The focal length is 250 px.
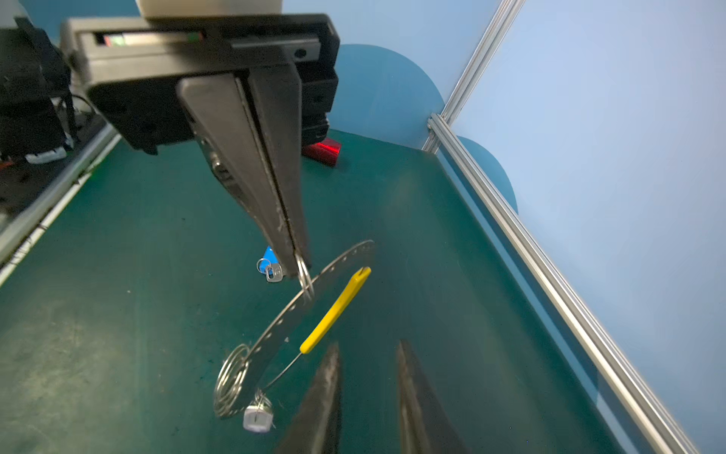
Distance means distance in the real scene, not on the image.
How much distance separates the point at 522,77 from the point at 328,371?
2.337ft

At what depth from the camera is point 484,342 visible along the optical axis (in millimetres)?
394

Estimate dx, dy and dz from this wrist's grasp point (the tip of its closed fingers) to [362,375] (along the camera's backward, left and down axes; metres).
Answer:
(-0.204, 0.002, 0.128)

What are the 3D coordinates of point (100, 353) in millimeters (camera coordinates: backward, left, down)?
(-232, 240, 120)

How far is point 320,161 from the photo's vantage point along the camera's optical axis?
1.846ft

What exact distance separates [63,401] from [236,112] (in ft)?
0.939

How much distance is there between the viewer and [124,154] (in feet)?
1.289

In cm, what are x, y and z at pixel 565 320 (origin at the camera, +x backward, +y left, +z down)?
(-41.1, -32.7, 16.3)

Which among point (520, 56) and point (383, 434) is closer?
point (383, 434)

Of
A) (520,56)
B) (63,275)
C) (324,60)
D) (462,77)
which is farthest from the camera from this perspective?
(462,77)

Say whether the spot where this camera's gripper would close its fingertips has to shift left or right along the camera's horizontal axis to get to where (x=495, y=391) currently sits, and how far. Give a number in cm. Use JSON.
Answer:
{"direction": "right", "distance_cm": 18.0}

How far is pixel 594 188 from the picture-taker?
1.464 ft

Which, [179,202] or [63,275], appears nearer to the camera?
[63,275]

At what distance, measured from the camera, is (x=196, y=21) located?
0.313ft

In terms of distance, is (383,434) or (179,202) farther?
(179,202)

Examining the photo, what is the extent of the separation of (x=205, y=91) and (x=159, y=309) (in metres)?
0.278

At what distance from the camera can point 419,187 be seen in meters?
0.652

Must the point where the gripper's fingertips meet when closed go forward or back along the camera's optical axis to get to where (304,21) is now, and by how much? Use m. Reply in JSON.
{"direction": "forward", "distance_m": 0.018}

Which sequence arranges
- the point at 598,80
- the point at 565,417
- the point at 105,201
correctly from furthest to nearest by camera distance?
the point at 598,80 > the point at 565,417 > the point at 105,201

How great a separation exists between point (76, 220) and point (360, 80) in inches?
23.43

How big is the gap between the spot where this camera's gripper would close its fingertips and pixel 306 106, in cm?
11.1

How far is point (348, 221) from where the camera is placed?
47.2 cm

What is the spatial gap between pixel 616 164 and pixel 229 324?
615mm

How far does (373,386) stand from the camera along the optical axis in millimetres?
296

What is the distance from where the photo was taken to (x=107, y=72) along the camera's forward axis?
82mm

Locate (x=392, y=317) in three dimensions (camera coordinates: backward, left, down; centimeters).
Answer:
(-36.6, -4.2, 14.0)

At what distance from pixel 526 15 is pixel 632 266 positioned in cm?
54.1
